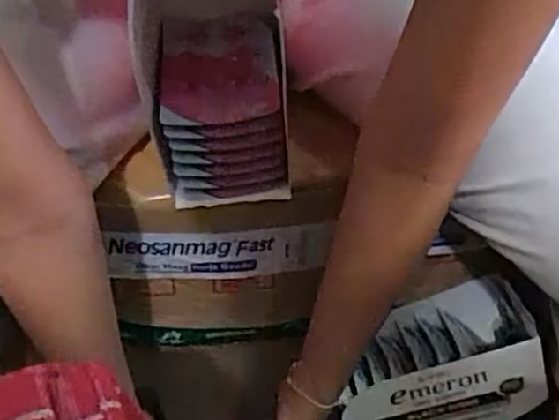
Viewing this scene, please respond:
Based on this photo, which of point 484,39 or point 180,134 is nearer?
point 484,39

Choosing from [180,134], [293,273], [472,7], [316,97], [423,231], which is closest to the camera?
[472,7]

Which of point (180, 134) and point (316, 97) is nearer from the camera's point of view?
point (180, 134)

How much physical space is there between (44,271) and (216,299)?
0.651 feet

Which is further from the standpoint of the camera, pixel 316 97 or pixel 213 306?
pixel 213 306

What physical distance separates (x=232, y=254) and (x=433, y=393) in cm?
20.0

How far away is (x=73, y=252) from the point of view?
0.39m

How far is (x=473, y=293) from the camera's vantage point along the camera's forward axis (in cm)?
63.0

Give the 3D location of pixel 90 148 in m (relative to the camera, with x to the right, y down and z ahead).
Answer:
(-0.132, -0.043, 0.467)

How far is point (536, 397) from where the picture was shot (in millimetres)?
580

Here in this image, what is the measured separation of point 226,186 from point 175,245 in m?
0.07

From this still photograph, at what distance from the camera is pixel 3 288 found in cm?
39.5

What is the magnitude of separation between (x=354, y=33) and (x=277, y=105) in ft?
0.27

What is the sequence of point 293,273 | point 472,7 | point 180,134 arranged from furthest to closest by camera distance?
point 293,273 > point 180,134 > point 472,7

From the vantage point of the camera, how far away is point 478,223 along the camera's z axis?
1.409 ft

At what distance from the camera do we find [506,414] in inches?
23.40

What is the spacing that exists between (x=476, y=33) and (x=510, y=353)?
0.998 feet

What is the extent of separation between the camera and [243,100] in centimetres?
44.3

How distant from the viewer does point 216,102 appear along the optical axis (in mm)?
443

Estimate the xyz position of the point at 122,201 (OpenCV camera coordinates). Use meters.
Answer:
(-0.119, -0.006, 0.508)

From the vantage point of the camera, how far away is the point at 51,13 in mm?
438

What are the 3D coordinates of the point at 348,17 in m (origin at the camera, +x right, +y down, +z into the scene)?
(0.048, -0.135, 0.472)

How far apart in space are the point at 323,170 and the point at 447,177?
0.15m
